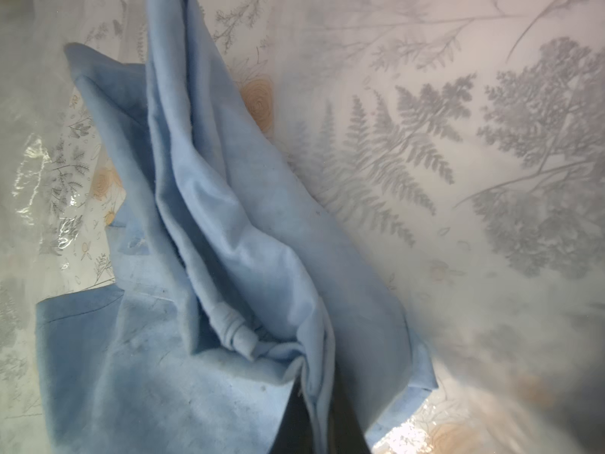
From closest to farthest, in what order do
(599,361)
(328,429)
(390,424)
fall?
(328,429)
(599,361)
(390,424)

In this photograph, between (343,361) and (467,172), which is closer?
(343,361)

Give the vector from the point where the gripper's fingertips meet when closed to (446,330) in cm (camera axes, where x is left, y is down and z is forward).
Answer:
(-7.2, 0.0, 3.7)

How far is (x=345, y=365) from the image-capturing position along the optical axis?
0.355 feet

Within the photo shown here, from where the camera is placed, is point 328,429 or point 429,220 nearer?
point 328,429

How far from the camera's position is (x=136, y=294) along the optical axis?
196 mm

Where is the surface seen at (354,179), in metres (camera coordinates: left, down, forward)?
(-0.032, -0.027, 0.154)

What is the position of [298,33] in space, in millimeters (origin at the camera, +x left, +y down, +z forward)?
(2, -122, 172)

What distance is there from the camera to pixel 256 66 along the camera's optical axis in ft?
0.61

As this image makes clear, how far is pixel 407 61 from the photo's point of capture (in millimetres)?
143

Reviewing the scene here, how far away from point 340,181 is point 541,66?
0.11 meters

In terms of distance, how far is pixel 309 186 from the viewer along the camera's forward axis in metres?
0.17

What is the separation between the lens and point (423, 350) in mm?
134

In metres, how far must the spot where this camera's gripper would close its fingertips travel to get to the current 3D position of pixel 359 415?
0.03

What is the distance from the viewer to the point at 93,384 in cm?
18.3

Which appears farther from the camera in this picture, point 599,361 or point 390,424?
point 390,424

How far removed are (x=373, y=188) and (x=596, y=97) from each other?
104 millimetres

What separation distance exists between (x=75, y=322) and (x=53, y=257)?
15.0 cm

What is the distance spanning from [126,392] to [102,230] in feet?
0.50

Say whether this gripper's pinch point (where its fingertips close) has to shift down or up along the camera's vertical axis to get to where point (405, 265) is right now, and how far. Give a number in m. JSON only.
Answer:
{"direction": "up", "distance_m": 0.031}

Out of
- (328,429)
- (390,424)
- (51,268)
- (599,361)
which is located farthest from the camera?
(51,268)

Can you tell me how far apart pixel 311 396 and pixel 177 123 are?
117mm

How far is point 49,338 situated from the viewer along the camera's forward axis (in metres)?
0.19

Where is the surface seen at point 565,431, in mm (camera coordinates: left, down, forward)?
(-121, 87, 111)

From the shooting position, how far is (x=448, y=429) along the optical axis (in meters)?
0.13

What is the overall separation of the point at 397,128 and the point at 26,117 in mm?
434

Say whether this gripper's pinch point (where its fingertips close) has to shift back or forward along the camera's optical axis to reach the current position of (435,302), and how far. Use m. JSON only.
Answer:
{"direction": "forward", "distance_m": 0.039}
